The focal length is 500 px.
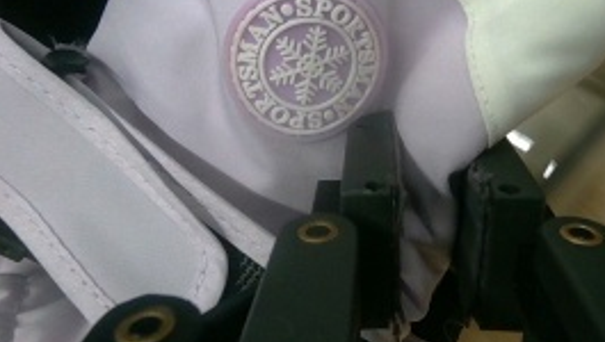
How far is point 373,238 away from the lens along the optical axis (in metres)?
0.075

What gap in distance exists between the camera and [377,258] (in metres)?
0.076

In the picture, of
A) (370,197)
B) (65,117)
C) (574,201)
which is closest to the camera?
(370,197)

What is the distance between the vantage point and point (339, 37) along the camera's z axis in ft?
0.284

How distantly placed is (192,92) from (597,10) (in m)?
0.072

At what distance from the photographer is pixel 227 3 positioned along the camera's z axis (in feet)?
0.284

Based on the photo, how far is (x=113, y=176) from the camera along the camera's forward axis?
3.58 inches

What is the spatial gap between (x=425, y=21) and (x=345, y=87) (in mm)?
19

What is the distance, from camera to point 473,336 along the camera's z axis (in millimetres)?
229

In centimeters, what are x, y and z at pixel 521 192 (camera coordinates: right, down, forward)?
(3.4, 0.3, 7.4)

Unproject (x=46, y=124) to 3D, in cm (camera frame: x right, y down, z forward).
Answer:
(-4.4, -0.8, 9.3)

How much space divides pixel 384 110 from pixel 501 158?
0.024 m

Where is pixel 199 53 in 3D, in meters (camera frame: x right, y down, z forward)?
(-0.018, -0.022, 0.092)

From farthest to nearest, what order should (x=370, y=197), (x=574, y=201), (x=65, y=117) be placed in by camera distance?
1. (x=574, y=201)
2. (x=65, y=117)
3. (x=370, y=197)

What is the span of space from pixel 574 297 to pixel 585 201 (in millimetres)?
206

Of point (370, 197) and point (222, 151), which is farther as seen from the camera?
point (222, 151)

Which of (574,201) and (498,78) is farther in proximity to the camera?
(574,201)

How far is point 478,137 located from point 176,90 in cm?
5.6

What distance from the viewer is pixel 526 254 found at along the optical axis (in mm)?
75

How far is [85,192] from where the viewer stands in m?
0.091

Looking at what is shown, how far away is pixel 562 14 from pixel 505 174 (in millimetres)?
28

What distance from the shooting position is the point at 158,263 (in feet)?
0.288

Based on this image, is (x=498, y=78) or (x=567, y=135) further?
(x=567, y=135)
